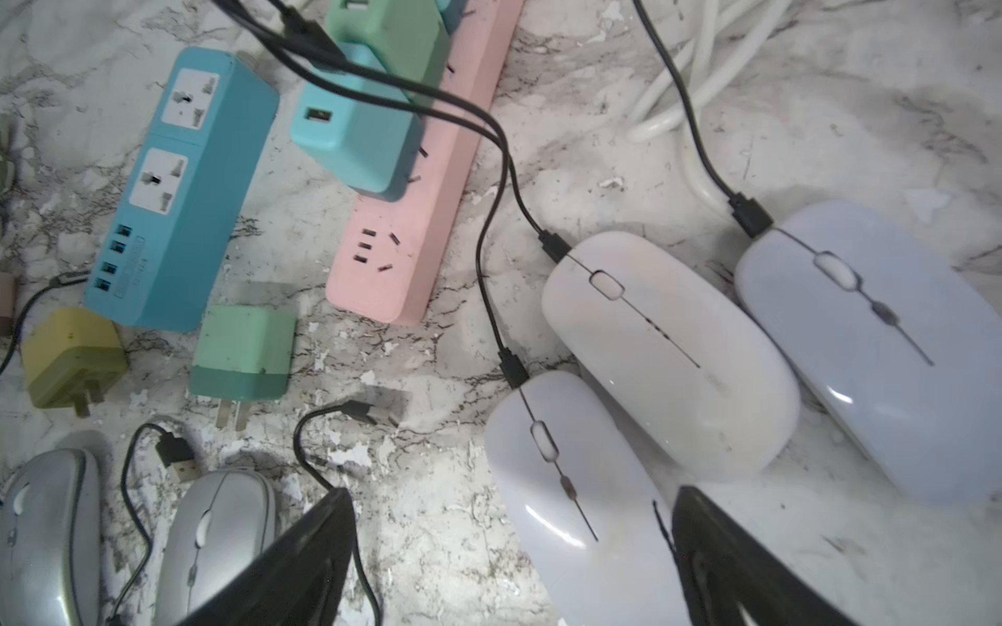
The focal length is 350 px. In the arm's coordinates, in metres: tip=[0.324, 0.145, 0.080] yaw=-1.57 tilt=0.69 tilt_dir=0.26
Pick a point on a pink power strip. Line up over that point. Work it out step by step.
Pink power strip: at (412, 216)
Spot straight below the gripper: (530, 469)
Offset right in the image ≈ -0.054 m
Offset up in the image ≈ 0.103 m
Image right, in the arm's axes = (cos(yaw), sin(yaw)) = (cos(-1.57), sin(-1.57)) = (0.001, -1.000)
Image up, in the arm's axes = (-sin(yaw), cos(yaw)) = (1.000, 0.001)
Move = offset right × image right + offset up × image up = -0.054 × (0.001, -1.000) + 0.103 × (1.000, 0.001) = (0.103, 0.054) m
New position = tip + move = (0.324, 0.145) + (0.103, 0.054) = (0.427, 0.199) m
Distance to move = √(0.103² + 0.054²) = 0.116 m
Lined up before the move (within 0.02 m)? 0.116 ≥ 0.02, so no
